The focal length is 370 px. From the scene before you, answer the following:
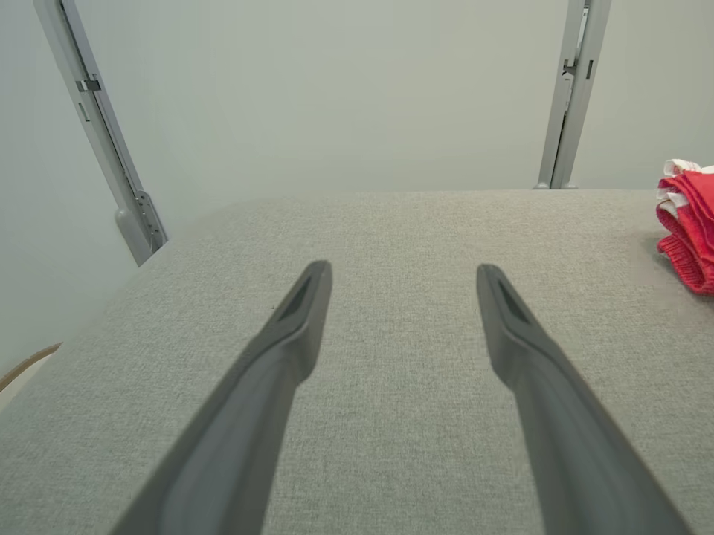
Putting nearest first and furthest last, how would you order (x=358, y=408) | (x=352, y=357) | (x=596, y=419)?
1. (x=596, y=419)
2. (x=358, y=408)
3. (x=352, y=357)

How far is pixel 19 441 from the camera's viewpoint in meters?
0.247

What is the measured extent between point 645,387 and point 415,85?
2.279 ft

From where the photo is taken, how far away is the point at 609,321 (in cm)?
25.5

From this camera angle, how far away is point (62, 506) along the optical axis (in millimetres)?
207

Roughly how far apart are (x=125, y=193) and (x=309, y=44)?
51.2 cm

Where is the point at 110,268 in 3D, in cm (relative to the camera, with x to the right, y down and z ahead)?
(-50.6, 0.2, 79.0)

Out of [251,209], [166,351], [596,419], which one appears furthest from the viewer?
[251,209]

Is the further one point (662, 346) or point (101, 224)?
point (101, 224)

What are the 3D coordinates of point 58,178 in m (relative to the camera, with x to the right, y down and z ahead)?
(-0.527, -0.158, 0.673)

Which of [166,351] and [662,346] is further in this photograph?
[166,351]

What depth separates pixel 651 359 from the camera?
22.6 cm

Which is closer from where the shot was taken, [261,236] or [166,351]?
[166,351]

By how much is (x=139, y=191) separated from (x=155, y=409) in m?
0.804

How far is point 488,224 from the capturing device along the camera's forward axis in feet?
1.268

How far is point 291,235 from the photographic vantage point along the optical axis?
1.354ft

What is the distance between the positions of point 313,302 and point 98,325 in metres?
0.333

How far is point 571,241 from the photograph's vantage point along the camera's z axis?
0.343 meters

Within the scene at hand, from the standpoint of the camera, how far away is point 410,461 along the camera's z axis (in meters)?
0.201

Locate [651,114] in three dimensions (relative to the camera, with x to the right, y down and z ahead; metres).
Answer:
(0.628, -0.327, 0.695)

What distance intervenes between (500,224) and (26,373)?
2.388 ft

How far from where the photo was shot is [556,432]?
0.061 metres

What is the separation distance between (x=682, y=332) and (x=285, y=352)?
29.8 centimetres
